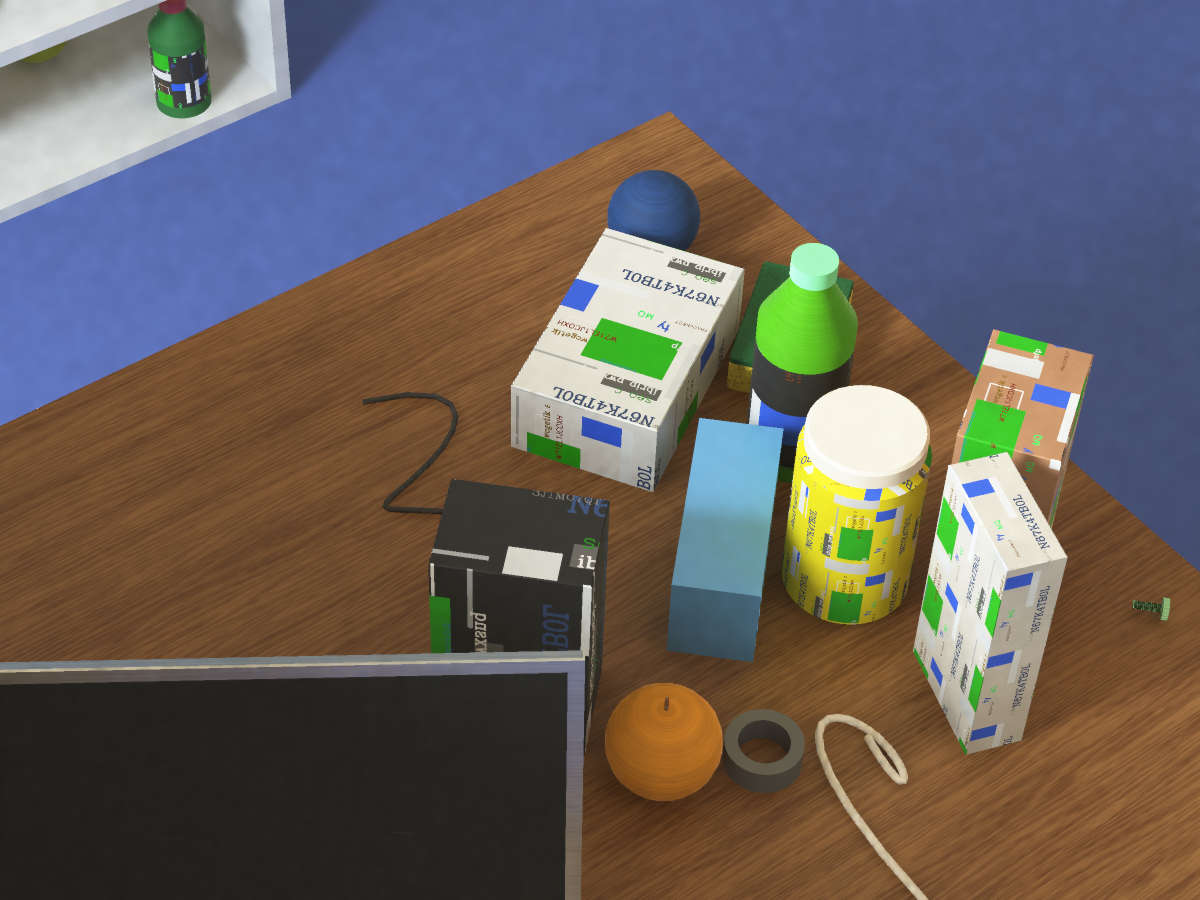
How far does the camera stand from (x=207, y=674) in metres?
1.330

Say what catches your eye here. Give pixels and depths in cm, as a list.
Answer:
- jar (856, 504): 154.5 cm
- bottle (801, 347): 162.6 cm

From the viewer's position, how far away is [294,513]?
1687 millimetres

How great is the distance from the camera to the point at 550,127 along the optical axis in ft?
9.465

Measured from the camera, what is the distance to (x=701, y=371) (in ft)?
5.695

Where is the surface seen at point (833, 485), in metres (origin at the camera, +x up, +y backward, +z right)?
(-0.021, -1.545, 0.140)

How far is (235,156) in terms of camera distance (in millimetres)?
2837

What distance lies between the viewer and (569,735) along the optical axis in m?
1.367

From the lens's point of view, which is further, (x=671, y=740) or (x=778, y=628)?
(x=778, y=628)

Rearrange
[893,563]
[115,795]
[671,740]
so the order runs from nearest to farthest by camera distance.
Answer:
[115,795] → [671,740] → [893,563]

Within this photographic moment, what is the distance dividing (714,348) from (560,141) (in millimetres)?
1156

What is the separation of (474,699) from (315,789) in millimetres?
105

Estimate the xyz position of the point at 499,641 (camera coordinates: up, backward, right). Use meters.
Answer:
(-0.111, -1.494, -0.058)

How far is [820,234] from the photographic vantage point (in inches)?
109.39

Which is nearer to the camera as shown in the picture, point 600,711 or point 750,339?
point 600,711

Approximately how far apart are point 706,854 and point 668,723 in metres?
0.084

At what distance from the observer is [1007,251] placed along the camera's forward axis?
9.084ft

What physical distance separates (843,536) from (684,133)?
19.37 inches
